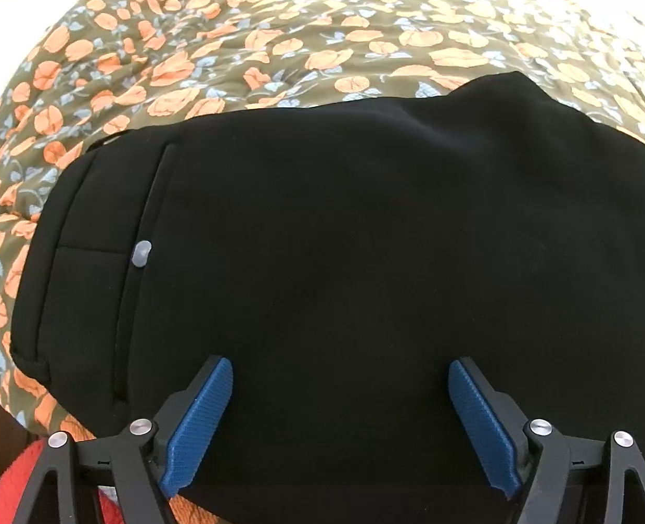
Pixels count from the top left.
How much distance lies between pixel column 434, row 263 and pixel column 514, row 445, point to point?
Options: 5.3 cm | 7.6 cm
7.6 cm

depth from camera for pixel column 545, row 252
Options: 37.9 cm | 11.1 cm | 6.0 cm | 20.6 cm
11.1 cm

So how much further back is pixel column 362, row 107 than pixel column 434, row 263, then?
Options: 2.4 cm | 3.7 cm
3.7 cm

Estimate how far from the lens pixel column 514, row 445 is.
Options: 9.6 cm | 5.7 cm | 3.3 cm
5.7 cm

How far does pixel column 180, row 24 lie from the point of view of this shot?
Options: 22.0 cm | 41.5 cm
41.5 cm

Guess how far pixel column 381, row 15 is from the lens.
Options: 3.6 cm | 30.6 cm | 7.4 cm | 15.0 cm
30.6 cm

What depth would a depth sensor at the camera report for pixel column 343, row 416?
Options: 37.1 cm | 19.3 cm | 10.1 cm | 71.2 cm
10.1 cm

